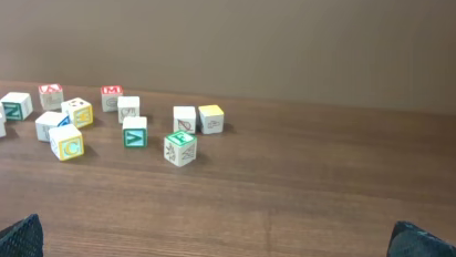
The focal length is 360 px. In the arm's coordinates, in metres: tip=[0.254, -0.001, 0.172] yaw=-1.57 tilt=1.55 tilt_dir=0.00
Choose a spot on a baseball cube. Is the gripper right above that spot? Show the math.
Baseball cube: at (78, 108)
Where the gripper would land: below the image
Error right in the image ≈ -0.182 m
Error up in the image ≈ 0.373 m
Image right, in the arm's axes = (cos(yaw), sin(yaw)) = (cos(-1.57), sin(-1.57)) = (0.001, -1.000)
Image up, in the arm's axes = (-sin(yaw), cos(yaw)) = (1.000, 0.001)
Move = error right × image right + error up × image up = -0.182 × (0.001, -1.000) + 0.373 × (1.000, 0.001) = (0.373, 0.182) m
Target = tip + move = (0.254, -0.001) + (0.373, 0.182) = (0.627, 0.181) m
Length of the move = √(0.373² + 0.182²) = 0.415 m
Lined up (within 0.02 m)? 0.415 ≥ 0.02, so no
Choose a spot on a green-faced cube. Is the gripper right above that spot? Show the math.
Green-faced cube: at (134, 123)
Where the gripper would land: below the image
Error right in the image ≈ -0.097 m
Error up in the image ≈ 0.343 m
Image right, in the arm's axes = (cos(yaw), sin(yaw)) = (cos(-1.57), sin(-1.57)) = (0.001, -1.000)
Image up, in the arm's axes = (-sin(yaw), cos(yaw)) = (1.000, 0.001)
Move = error right × image right + error up × image up = -0.097 × (0.001, -1.000) + 0.343 × (1.000, 0.001) = (0.343, 0.097) m
Target = tip + move = (0.254, -0.001) + (0.343, 0.097) = (0.597, 0.096) m
Length of the move = √(0.343² + 0.097²) = 0.356 m
Lined up (within 0.02 m)? 0.356 ≥ 0.02, so no
